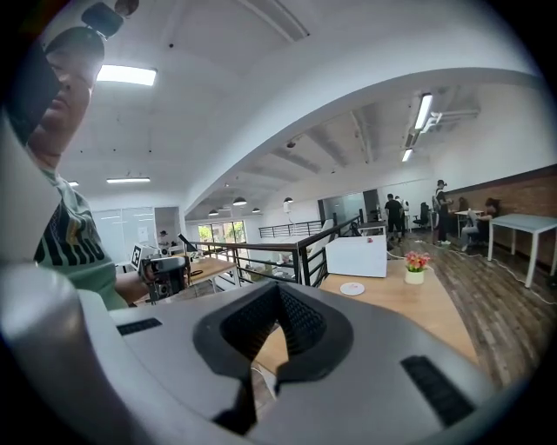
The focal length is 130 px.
1. Relative to the camera, is the spot at (243, 183) nearer than the spot at (326, 232)? Yes or no?
No
2. What's the depth to the spot at (346, 170) in metres?
6.11m, roughly.
3. Compared with the spot at (323, 217), is the spot at (244, 167) closer to the camera? Yes or no?
Yes
4. Let me know the depth of the spot at (394, 262). In metres, please.
About 0.88m.
5. does the camera sit more than 5.1m from the spot at (298, 204)
Yes or no?
Yes
